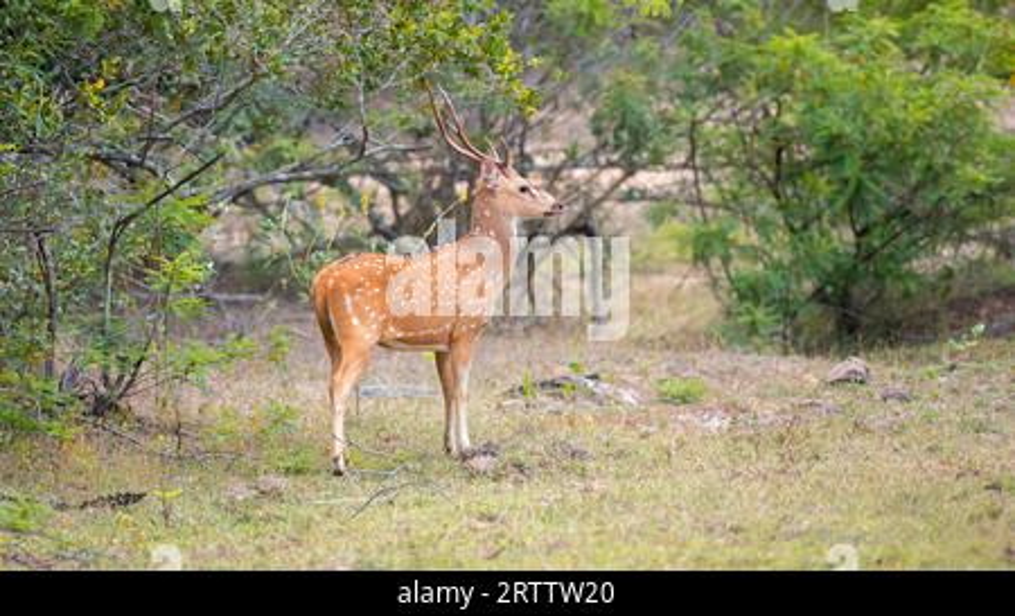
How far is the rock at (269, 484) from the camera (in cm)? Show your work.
Edges: (254, 485), (287, 486)
Actual span ≈ 18.0 cm
Span in pixels = sqrt((287 - 254)^2 + (486 - 485)^2) = 33 px
Focal length ≈ 1680 px
Distance from the camera = focal length * actual span / span in pixels = 1680 * 18.0 / 33 = 916.4 cm
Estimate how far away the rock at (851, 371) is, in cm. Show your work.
Edges: (827, 374), (870, 374)
Actual span ≈ 31.3 cm
Span in pixels = 870 - 827 = 43 px
Distance from the camera = focal length * actual span / span in pixels = 1680 * 31.3 / 43 = 1222.9 cm
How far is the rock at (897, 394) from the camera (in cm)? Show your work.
Edges: (880, 393), (911, 395)
Actual span ≈ 21.3 cm
Span in pixels = sqrt((911 - 880)^2 + (395 - 393)^2) = 31 px
Distance from the camera = focal length * actual span / span in pixels = 1680 * 21.3 / 31 = 1154.3 cm
